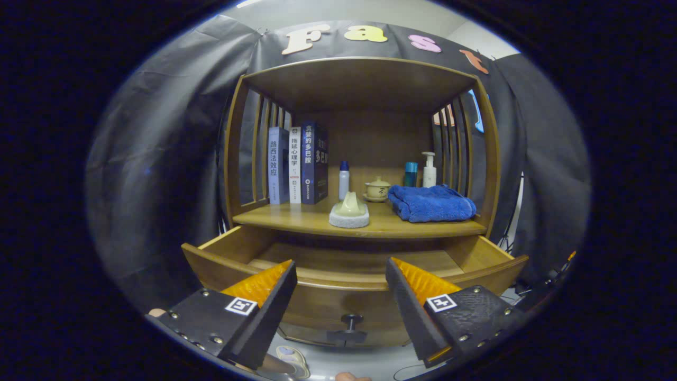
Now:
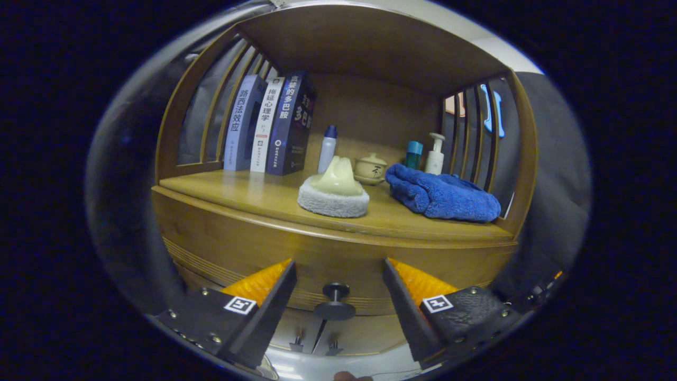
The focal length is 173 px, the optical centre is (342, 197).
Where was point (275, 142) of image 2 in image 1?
[305, 181]
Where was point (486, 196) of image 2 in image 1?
[460, 201]
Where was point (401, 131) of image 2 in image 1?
[400, 151]
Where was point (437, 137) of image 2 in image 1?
[428, 155]
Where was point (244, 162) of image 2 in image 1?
[284, 196]
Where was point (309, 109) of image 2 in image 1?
[325, 148]
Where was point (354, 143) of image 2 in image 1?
[364, 170]
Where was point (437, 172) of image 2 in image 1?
[431, 184]
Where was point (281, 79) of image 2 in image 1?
[298, 129]
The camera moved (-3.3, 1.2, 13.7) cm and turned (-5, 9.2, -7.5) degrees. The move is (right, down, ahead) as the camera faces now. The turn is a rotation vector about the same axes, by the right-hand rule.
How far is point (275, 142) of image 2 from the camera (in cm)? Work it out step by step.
Same point in image 1: (305, 181)
Lens distortion: too large to triangulate
Depth by eye ≈ 30.4 cm
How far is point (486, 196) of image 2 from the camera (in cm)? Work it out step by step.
Same point in image 1: (460, 201)
Lens distortion: too large to triangulate
Depth by eye ≈ 20.0 cm
